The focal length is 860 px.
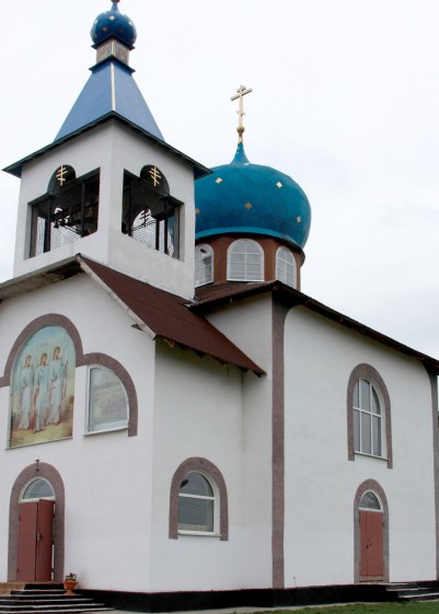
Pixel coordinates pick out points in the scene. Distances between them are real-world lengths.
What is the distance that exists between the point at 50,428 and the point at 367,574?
8.33 metres

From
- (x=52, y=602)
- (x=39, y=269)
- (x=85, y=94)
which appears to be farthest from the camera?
(x=85, y=94)

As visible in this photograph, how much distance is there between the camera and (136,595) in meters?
15.7

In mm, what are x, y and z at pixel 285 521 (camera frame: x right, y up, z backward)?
(1368, -4470, -17906)

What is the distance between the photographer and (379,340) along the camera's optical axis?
22.5 metres

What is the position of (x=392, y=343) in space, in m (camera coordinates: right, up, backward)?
(4.55, -0.95, -22.74)

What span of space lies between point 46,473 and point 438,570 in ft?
38.6

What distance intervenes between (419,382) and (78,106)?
12.2m

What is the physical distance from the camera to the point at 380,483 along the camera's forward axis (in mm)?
21646

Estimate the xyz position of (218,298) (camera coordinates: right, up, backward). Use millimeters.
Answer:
(-25, 196, -19431)

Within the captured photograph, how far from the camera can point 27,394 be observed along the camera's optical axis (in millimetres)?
19384

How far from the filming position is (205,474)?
57.2ft

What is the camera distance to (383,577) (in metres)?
21.1

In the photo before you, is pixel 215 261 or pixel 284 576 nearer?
pixel 284 576

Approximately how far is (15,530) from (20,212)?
8.11 m

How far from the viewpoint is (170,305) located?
62.8ft

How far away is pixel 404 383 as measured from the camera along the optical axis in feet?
77.8

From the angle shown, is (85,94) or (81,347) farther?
(85,94)

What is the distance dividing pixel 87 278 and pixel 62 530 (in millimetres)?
5307

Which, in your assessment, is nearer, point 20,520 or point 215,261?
point 20,520

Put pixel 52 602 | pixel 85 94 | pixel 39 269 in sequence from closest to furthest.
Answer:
1. pixel 52 602
2. pixel 39 269
3. pixel 85 94

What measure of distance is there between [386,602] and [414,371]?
7256 millimetres

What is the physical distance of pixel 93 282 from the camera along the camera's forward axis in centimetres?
1845
